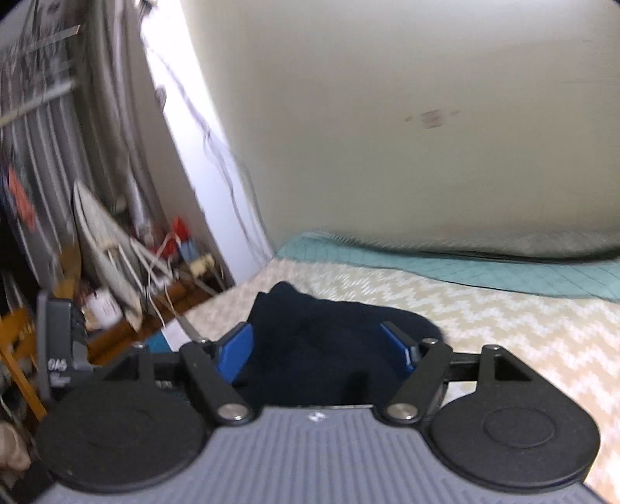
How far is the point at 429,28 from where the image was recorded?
1.030ft

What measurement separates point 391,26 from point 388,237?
1.356ft

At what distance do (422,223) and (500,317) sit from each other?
28.9 centimetres

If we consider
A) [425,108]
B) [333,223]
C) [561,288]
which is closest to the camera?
[561,288]

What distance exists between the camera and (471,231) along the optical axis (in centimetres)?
45.2

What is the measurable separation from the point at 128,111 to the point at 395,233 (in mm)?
1026

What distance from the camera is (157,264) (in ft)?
2.400

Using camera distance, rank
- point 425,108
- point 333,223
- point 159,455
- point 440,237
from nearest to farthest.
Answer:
point 159,455, point 425,108, point 440,237, point 333,223

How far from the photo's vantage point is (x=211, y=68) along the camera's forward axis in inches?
27.00

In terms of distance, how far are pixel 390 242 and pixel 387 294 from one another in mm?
182

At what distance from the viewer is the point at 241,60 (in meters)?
0.597

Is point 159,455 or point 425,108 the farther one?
point 425,108

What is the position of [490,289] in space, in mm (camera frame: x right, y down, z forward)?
(212, 38, 310)

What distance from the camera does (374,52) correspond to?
398mm

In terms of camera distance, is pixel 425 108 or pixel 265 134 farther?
pixel 265 134

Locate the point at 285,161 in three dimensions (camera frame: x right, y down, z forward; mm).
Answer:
(-84, -241, 687)

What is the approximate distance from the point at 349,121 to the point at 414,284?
33.3cm

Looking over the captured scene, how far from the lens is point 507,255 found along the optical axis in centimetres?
35.5

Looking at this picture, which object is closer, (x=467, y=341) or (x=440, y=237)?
(x=467, y=341)

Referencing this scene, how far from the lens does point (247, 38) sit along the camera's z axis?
54.1 cm

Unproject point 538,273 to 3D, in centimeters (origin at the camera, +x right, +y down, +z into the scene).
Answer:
(28.4, 1.9, 29.3)

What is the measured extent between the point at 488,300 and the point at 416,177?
270mm

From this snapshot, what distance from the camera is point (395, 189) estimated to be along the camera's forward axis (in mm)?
522
